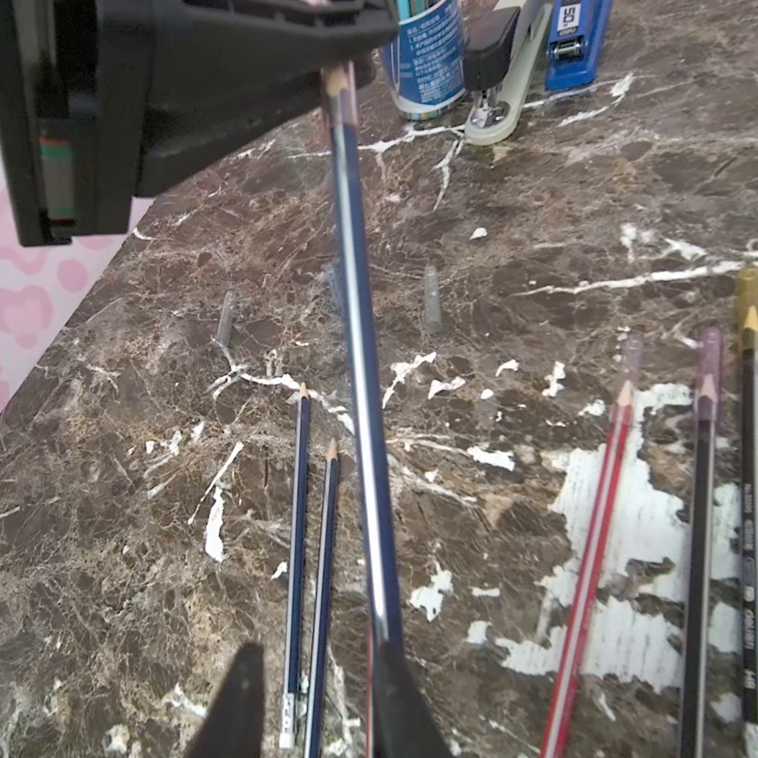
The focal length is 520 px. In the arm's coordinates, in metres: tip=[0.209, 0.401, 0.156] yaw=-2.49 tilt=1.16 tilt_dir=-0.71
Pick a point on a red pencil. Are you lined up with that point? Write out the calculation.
Red pencil: at (555, 741)
Going straight down, the gripper lands at: (476, 742)
Offset right in the image: about 0.029 m
Offset up in the image: about -0.001 m
Image right, in the arm's axes = (cos(yaw), sin(yaw)) = (cos(-2.49), sin(-2.49)) = (-0.795, -0.606)
Image up, in the arm's axes = (-sin(yaw), cos(yaw)) = (0.606, -0.795)
Move = offset right * image right + offset up * image up = 0.029 * (-0.795, -0.606) + (-0.001) * (0.606, -0.795) = (-0.024, -0.017) m
Target = tip + move = (0.209, 0.401) + (-0.024, -0.017) = (0.185, 0.384) m
Distance to move = sqrt((-0.024)^2 + (-0.017)^2) = 0.029 m
Lined up (within 0.02 m)? 0.029 >= 0.02, so no
